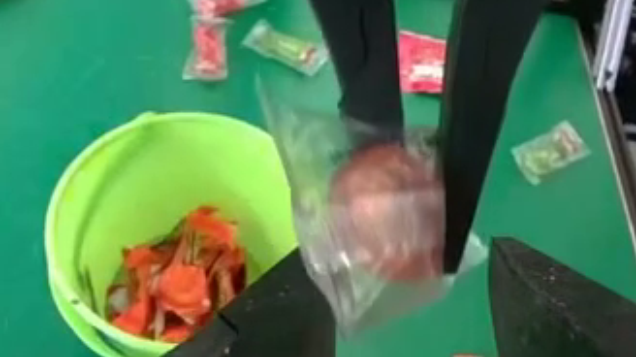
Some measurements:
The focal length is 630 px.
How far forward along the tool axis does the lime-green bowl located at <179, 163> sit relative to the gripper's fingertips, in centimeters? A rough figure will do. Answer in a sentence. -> The along-axis distance from the fingertips to the lime-green bowl located at <179, 163> works out to 28 centimeters.
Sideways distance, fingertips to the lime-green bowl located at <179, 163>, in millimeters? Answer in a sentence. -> The left/right displacement of the lime-green bowl located at <179, 163> relative to the tool tip is 125 millimeters left.
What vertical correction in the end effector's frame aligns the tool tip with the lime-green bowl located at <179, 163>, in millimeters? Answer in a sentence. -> In the end effector's frame, the vertical correction needed to align with the lime-green bowl located at <179, 163> is 88 millimeters down.
